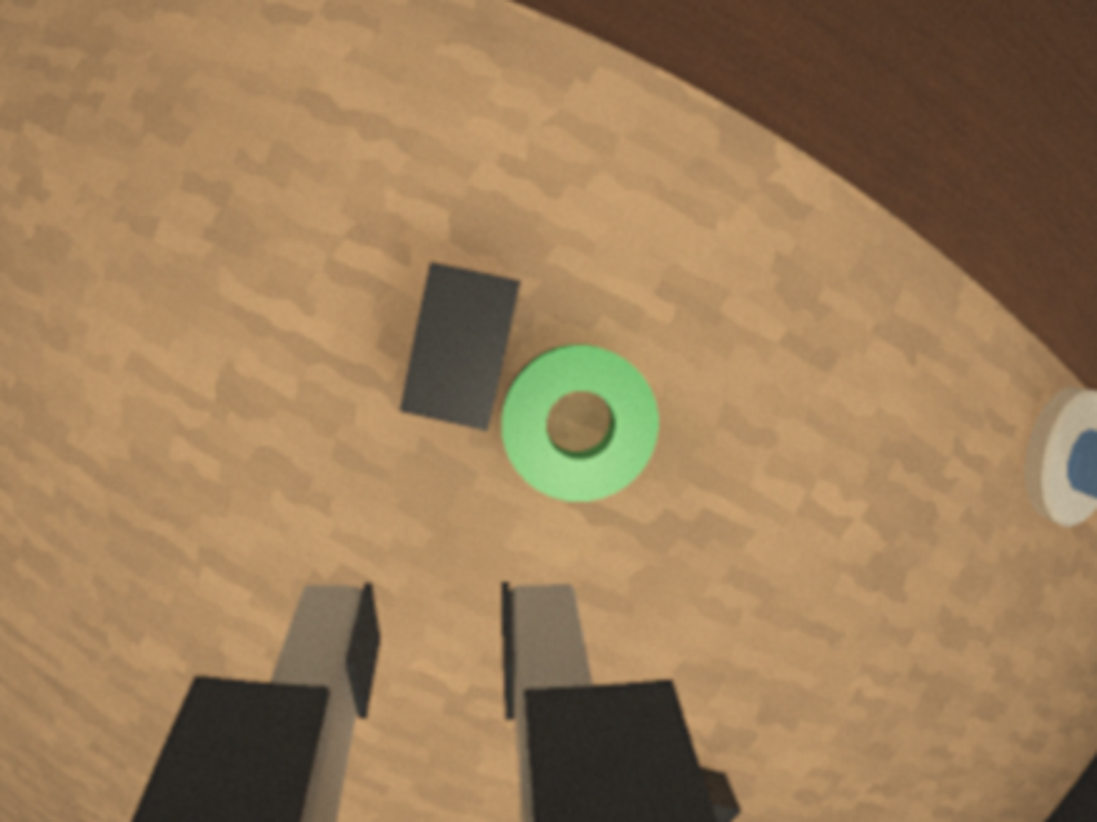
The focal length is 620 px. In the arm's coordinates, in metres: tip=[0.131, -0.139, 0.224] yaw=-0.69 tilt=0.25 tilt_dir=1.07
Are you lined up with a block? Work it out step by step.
Block: at (459, 347)
Spot straight below the gripper: (487, 423)
Offset right in the image ≈ -0.009 m
Offset up in the image ≈ 0.038 m
Image right, in the arm's axes = (cos(yaw), sin(yaw)) = (cos(-0.69), sin(-0.69)) = (0.771, -0.637)
Image up, in the arm's axes = (-sin(yaw), cos(yaw)) = (0.637, 0.771)
Move = offset right * image right + offset up * image up = -0.009 * (0.771, -0.637) + 0.038 * (0.637, 0.771) = (0.017, 0.035) m
New position = tip + move = (0.131, -0.139) + (0.017, 0.035) = (0.148, -0.104) m
Length of the move = sqrt(0.017^2 + 0.035^2) = 0.039 m
Lined up (within 0.02 m)? 0.039 >= 0.02, so no
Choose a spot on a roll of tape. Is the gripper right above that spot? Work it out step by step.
Roll of tape: at (597, 459)
Spot straight below the gripper: (487, 423)
Offset right in the image ≈ 0.051 m
Offset up in the image ≈ -0.014 m
Image right, in the arm's axes = (cos(yaw), sin(yaw)) = (cos(-0.69), sin(-0.69)) = (0.771, -0.637)
Image up, in the arm's axes = (-sin(yaw), cos(yaw)) = (0.637, 0.771)
Move = offset right * image right + offset up * image up = 0.051 * (0.771, -0.637) + (-0.014) * (0.637, 0.771) = (0.030, -0.043) m
New position = tip + move = (0.131, -0.139) + (0.030, -0.043) = (0.161, -0.182) m
Length of the move = sqrt(0.030^2 + (-0.043)^2) = 0.052 m
Lined up (within 0.02 m)? 0.052 >= 0.02, so no
